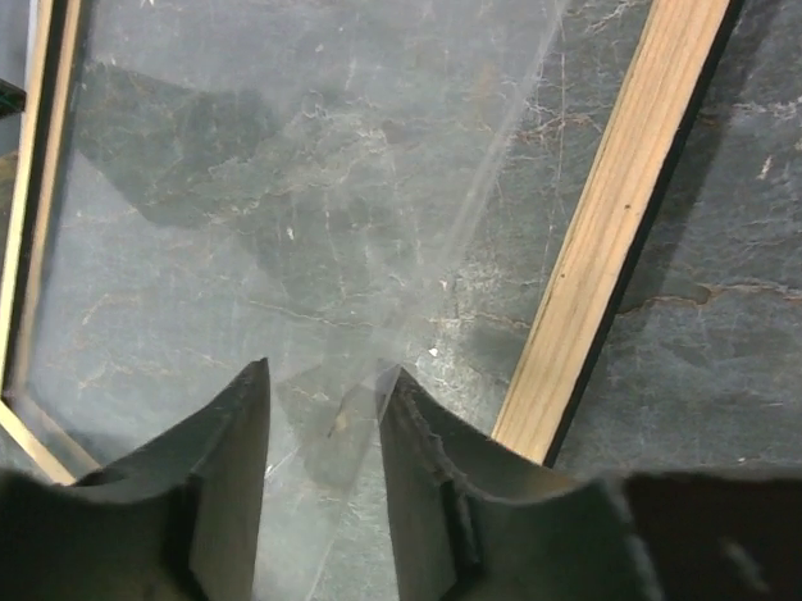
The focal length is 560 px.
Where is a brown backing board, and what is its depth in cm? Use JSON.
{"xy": [688, 26], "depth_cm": 14.4}
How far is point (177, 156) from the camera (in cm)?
27.6
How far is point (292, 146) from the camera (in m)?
0.231
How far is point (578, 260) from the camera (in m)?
0.161
